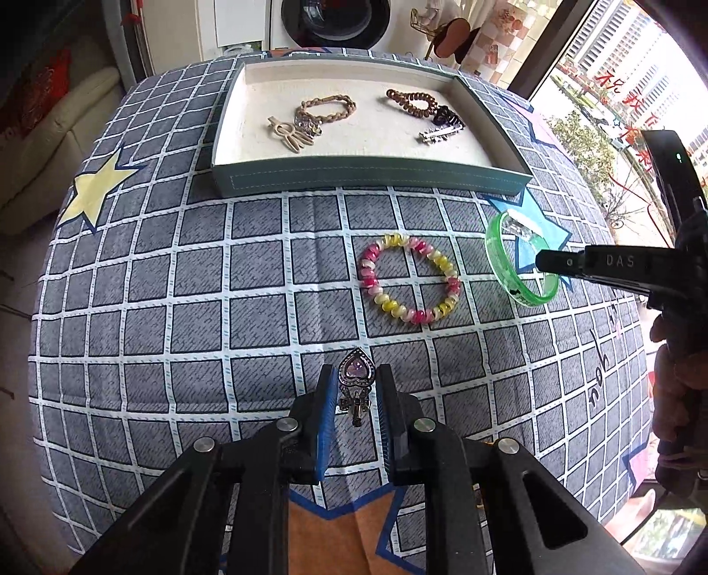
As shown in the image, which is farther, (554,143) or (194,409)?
(554,143)

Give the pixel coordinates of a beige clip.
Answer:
[287,135]

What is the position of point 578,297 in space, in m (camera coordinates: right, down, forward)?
(0.233, -0.006, 0.219)

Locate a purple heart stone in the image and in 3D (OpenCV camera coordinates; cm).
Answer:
[356, 371], at (0.0, 3.1, 12.1)

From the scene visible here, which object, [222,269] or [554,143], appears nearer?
[222,269]

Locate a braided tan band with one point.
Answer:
(329, 110)

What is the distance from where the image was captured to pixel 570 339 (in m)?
0.200

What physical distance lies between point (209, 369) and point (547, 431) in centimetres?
25.8

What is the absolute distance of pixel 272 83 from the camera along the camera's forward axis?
241 mm

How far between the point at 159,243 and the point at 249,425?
0.145 metres

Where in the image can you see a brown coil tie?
[409,101]

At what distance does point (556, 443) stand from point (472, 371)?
119 millimetres

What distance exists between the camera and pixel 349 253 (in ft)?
0.606

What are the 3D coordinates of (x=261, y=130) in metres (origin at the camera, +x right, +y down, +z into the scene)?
(-0.090, -0.163, 0.210)

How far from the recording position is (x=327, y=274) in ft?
0.580

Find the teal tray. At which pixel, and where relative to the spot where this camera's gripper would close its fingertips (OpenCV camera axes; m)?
(367, 177), offset (0.008, -0.131, 0.064)

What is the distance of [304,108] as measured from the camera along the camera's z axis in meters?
0.218

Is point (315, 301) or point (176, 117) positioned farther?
point (176, 117)

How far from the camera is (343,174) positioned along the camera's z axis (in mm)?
187

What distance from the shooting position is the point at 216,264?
6.57 inches

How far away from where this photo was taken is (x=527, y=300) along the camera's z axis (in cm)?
17.0

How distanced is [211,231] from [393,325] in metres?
0.145
